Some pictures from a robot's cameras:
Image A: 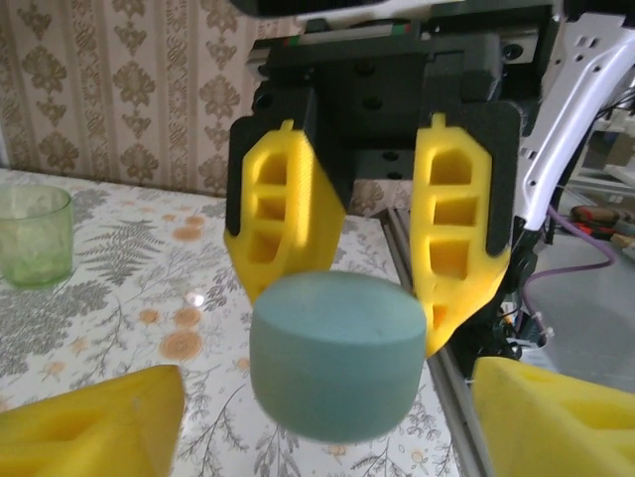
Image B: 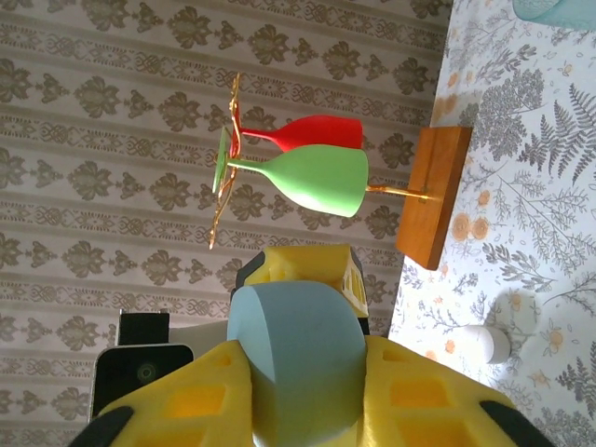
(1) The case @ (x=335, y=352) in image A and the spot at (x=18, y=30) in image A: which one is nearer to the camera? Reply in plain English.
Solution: Looking at the case @ (x=335, y=352) in image A and the spot at (x=18, y=30) in image A, the camera sits closer to the case @ (x=335, y=352) in image A.
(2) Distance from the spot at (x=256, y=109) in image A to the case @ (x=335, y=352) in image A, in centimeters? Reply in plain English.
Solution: Taking depth into account, the case @ (x=335, y=352) in image A and the spot at (x=256, y=109) in image A are 8.6cm apart.
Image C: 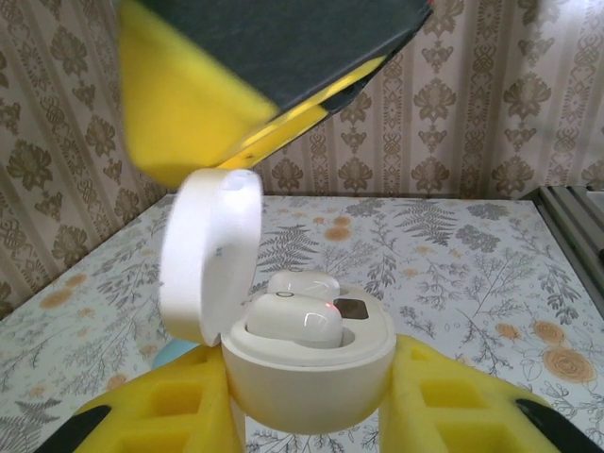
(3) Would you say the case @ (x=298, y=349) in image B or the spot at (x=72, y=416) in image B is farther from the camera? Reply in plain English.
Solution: Ranking the case @ (x=298, y=349) in image B and the spot at (x=72, y=416) in image B by depth, the farther comes out as the spot at (x=72, y=416) in image B.
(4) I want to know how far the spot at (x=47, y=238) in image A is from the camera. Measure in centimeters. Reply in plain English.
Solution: From where the picture was taken, the spot at (x=47, y=238) in image A is about 38.6cm away.
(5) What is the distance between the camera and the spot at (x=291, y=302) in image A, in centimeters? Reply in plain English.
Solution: The distance from the camera to the spot at (x=291, y=302) in image A comes out to 8.7cm.
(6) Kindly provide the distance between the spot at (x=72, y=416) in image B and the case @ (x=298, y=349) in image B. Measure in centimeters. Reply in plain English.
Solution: In the real scene, the spot at (x=72, y=416) in image B and the case @ (x=298, y=349) in image B are separated by 82.0cm, point to point.
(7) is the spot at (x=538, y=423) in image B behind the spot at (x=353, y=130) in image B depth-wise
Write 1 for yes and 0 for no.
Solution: 0
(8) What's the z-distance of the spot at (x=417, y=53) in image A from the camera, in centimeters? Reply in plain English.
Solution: The z-distance from the camera to the spot at (x=417, y=53) in image A is 10.9cm.
